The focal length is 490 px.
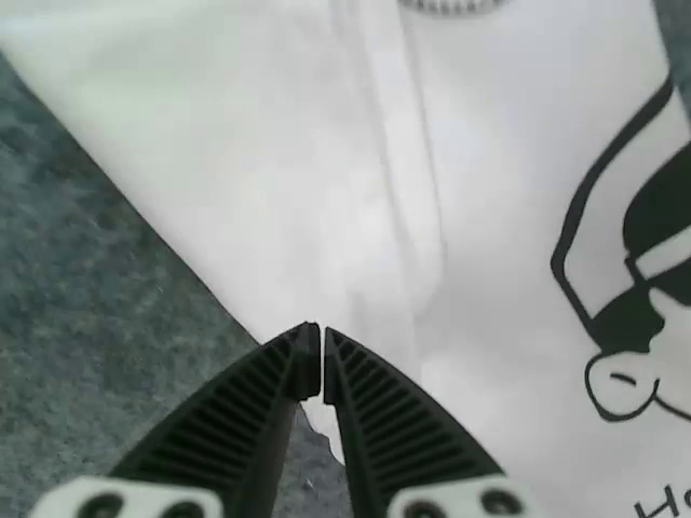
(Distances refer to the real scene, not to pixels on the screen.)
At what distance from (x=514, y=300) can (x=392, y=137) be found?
0.244ft

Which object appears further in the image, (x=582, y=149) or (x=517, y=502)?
(x=582, y=149)

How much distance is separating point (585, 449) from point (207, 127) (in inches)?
7.49

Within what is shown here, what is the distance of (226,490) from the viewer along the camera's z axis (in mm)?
79

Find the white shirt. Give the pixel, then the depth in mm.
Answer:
[271, 162], 153 mm

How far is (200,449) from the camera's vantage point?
8.6cm

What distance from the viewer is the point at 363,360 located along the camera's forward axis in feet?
0.37

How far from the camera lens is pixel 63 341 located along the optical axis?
177 mm

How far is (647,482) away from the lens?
0.21 meters

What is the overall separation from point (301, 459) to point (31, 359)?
110mm

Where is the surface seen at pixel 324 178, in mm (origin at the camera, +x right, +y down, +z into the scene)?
(-5, -24, 156)

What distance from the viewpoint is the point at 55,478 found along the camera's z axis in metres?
0.20

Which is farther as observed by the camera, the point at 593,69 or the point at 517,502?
the point at 593,69

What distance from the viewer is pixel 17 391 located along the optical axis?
186 millimetres

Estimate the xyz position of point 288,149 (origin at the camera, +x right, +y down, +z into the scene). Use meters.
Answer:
(-0.016, -0.033, 0.153)

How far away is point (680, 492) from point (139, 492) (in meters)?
0.24

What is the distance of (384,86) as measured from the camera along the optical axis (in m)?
0.15

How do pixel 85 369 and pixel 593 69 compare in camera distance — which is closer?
pixel 593 69
